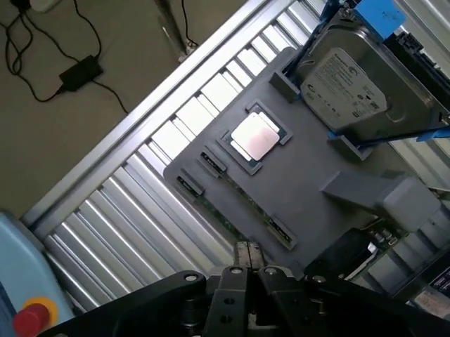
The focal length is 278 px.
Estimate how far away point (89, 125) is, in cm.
115.7
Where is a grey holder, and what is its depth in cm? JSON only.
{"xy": [302, 175], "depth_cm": 31.2}
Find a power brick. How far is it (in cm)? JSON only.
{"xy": [79, 71], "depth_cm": 113.5}
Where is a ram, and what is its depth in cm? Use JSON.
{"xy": [225, 223], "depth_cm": 31.5}
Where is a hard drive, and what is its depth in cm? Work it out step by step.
Location: (345, 84)
Opposite edges: (320, 31), (419, 130)
Size in pixels = sqrt((419 - 320)**2 + (130 - 31)**2) = 140 px
True size ~ 9.9 cm
Distance from the camera = focal length * true size / size in pixels = 278 * 9.9 / 140 = 19.7 cm
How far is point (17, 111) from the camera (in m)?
1.161
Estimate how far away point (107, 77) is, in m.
1.144
